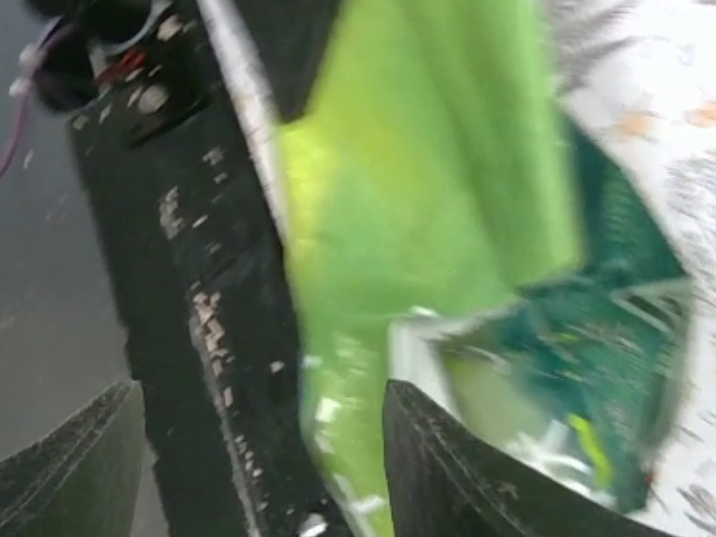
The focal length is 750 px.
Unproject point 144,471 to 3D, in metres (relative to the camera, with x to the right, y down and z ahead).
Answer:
(-0.129, 0.123, 0.438)

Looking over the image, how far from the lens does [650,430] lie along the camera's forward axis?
26.0 cm

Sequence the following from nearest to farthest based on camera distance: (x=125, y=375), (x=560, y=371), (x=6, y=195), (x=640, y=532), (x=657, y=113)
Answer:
(x=640, y=532) → (x=560, y=371) → (x=657, y=113) → (x=125, y=375) → (x=6, y=195)

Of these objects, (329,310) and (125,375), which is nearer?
(329,310)

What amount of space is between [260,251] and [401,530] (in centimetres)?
34.2

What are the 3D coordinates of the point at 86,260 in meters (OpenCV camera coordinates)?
(-0.187, -0.005, 0.501)

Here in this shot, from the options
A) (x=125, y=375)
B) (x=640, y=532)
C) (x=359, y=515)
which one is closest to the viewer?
(x=640, y=532)

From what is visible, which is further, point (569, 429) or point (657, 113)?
point (657, 113)

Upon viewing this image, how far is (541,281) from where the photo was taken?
213mm

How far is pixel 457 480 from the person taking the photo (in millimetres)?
95

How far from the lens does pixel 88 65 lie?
0.55 meters

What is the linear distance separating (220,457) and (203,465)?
0.01 meters

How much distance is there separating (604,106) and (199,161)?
24.7 cm

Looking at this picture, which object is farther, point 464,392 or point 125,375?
point 125,375

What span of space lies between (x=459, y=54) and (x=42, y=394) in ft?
1.24

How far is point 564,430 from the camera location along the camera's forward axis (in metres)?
0.24

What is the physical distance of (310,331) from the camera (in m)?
0.24

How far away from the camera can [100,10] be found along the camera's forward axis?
0.49 meters

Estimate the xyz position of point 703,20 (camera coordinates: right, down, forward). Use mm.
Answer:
(173, -125, 405)

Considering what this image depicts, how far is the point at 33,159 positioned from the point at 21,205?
0.04 metres

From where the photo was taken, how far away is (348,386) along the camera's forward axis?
0.761 feet

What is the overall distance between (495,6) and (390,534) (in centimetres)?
15.4

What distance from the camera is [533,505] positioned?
8.8 cm
